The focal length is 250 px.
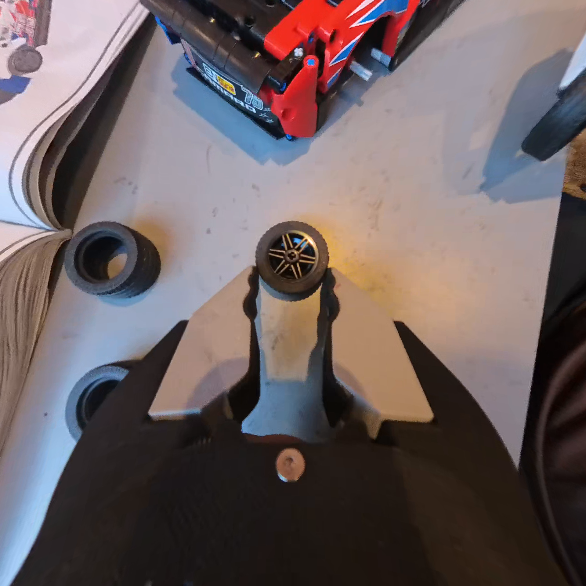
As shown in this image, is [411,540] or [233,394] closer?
[411,540]

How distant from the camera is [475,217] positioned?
15.7cm

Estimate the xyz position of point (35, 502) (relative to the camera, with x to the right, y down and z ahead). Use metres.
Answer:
(-0.145, 0.118, 0.139)

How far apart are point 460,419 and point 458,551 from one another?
28 millimetres

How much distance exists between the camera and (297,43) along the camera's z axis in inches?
4.91

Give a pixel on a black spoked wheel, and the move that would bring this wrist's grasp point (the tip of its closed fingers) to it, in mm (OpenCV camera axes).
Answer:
[291,258], offset (0, -5, -9)

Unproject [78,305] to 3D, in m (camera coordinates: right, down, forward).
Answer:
(-0.136, 0.008, 0.156)

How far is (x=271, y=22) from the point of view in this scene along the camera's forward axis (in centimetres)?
12.7

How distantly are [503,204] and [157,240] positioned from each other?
0.741ft

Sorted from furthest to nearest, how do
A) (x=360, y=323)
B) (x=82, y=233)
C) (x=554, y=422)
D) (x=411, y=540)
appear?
(x=554, y=422), (x=82, y=233), (x=360, y=323), (x=411, y=540)

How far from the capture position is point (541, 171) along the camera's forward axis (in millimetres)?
161

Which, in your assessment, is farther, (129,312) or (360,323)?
(129,312)

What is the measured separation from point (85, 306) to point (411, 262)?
20.8cm

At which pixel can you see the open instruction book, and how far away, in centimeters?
(47, 95), 14.9 centimeters

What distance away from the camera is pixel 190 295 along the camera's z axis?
155 mm

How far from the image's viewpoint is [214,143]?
0.171 metres

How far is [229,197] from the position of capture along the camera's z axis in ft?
0.539

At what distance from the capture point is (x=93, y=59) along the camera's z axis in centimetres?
16.1
